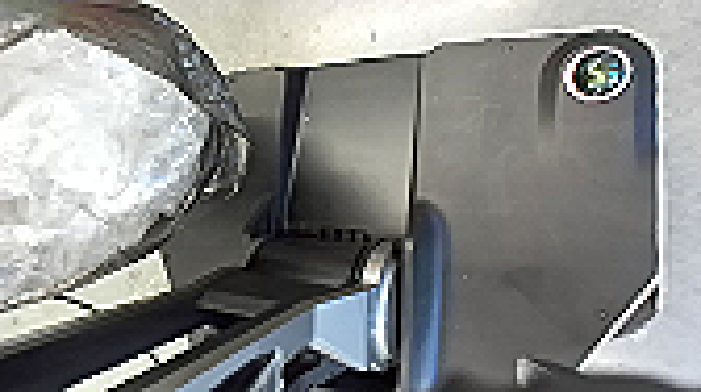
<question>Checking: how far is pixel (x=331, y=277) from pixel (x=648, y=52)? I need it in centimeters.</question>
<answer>About 36.1 cm.</answer>
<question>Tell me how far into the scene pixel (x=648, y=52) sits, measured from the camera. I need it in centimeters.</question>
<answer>About 34.6 cm.</answer>
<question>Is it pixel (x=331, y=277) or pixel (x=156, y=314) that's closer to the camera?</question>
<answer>Pixel (x=156, y=314).</answer>
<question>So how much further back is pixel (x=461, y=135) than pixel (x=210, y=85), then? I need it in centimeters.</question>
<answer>About 6.2 cm.</answer>
